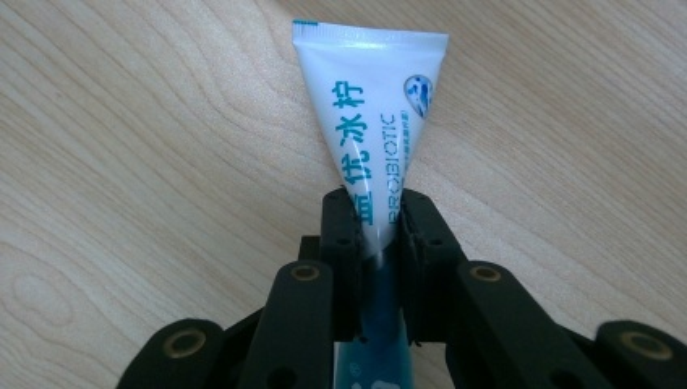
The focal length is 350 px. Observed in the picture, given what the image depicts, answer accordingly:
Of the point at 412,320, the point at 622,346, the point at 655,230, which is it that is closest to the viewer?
the point at 622,346

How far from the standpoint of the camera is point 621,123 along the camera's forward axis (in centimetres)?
12.1

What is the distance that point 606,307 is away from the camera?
0.119 metres

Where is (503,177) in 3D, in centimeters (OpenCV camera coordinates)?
(5.5, -0.6, 12.1)

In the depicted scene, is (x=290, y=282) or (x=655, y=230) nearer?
(x=290, y=282)

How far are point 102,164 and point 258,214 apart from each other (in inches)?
2.29

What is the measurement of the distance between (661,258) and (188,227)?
0.163 meters

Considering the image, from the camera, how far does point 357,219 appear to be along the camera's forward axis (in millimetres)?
89

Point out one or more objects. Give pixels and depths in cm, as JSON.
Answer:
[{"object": "tube", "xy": [373, 114], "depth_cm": 8.5}]

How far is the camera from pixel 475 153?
0.122 m

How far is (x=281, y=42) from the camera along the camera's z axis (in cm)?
12.4

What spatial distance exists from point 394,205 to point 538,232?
6.3 centimetres

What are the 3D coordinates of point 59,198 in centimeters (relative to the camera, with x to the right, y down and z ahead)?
(-10.0, 0.2, 12.3)

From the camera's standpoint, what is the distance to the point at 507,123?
122mm

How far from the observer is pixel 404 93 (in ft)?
0.278

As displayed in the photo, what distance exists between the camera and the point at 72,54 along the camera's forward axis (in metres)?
0.126

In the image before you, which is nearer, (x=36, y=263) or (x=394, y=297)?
(x=394, y=297)

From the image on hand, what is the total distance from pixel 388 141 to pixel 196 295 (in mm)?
85
